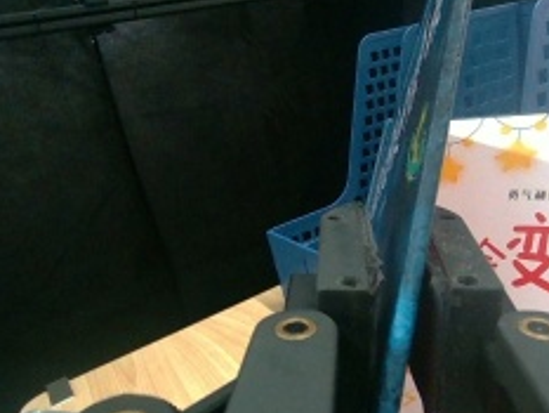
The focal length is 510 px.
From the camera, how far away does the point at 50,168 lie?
119.3 cm

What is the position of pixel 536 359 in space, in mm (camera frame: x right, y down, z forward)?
(34, 20, 62)

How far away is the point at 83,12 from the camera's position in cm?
112.6

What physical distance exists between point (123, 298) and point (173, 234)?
0.194m

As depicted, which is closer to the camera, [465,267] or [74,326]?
[465,267]

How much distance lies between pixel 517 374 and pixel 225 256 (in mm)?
1365

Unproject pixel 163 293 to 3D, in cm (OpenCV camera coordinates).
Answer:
(-27.8, 22.4, 135.2)

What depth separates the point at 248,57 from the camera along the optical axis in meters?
1.338

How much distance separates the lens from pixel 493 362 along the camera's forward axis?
2.69 inches

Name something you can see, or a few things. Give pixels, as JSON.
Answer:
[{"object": "thin cover", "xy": [411, 239]}]

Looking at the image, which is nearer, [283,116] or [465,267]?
[465,267]

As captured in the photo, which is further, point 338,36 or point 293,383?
point 338,36

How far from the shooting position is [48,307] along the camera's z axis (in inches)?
48.08

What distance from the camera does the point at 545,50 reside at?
0.397 meters

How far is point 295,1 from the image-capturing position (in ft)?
4.418

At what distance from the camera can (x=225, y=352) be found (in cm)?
53.5

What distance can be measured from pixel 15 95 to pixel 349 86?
817mm
